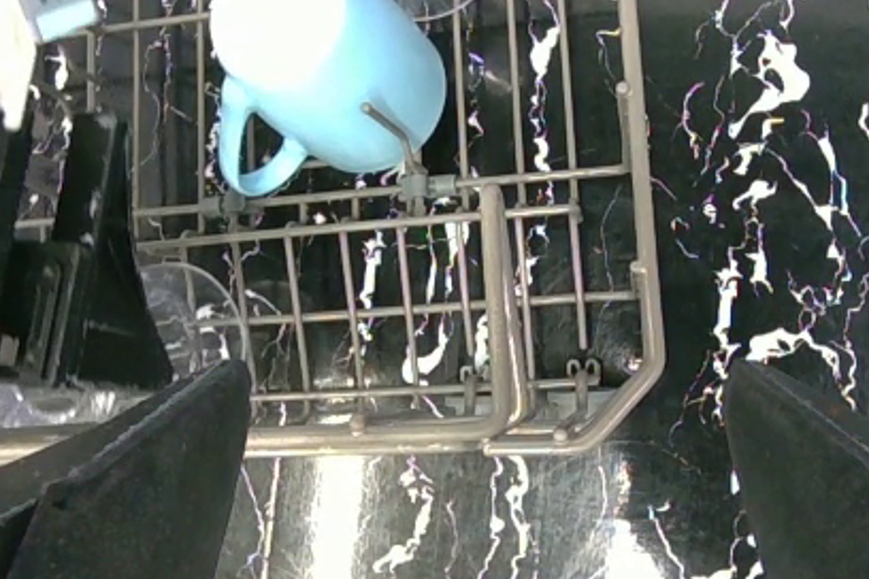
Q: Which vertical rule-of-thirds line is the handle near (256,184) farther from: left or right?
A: right
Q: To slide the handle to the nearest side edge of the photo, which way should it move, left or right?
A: left
